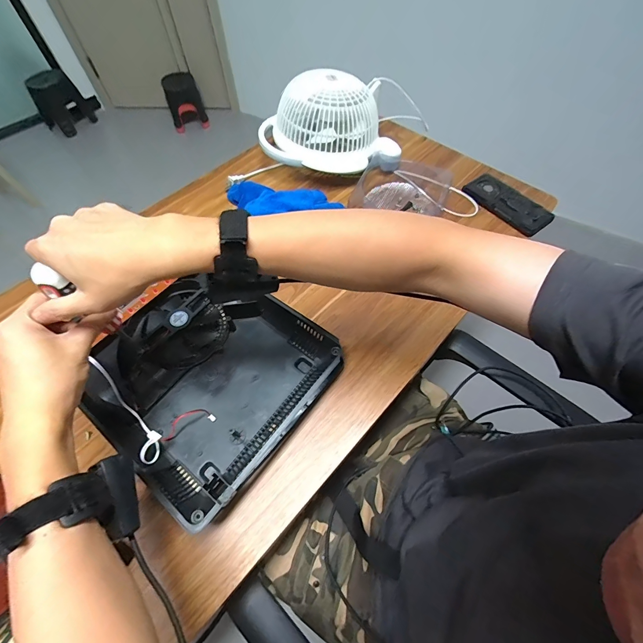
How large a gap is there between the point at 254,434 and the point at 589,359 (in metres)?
0.356

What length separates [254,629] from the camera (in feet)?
1.341

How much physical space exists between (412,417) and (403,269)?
0.399 metres

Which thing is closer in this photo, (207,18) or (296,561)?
(296,561)

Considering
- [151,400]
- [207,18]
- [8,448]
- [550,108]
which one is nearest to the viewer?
[8,448]

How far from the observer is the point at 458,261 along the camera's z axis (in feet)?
0.907

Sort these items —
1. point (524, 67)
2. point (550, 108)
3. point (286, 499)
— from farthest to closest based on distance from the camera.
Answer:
point (550, 108) > point (524, 67) > point (286, 499)

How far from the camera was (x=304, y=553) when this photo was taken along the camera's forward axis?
1.677ft

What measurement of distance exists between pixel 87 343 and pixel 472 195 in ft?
2.258

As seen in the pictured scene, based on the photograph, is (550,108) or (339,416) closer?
(339,416)

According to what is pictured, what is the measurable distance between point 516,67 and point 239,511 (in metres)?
0.759

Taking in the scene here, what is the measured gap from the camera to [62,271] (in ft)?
0.912

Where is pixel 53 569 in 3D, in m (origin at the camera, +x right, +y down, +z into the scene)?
(-0.176, 0.163, 0.217)

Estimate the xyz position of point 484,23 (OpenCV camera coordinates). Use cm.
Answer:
(23.9, -43.7, 48.5)

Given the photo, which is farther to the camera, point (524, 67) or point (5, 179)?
point (5, 179)

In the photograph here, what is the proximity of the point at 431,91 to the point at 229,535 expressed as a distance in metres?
0.971

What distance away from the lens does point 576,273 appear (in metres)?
0.246

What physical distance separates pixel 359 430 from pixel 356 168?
504 mm

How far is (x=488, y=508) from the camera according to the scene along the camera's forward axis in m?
0.324

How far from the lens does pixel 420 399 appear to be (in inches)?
24.69

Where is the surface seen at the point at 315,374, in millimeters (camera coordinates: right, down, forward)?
(-8, 75, 466)

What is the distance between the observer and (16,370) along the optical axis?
0.273 meters

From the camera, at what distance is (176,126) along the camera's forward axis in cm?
224.3
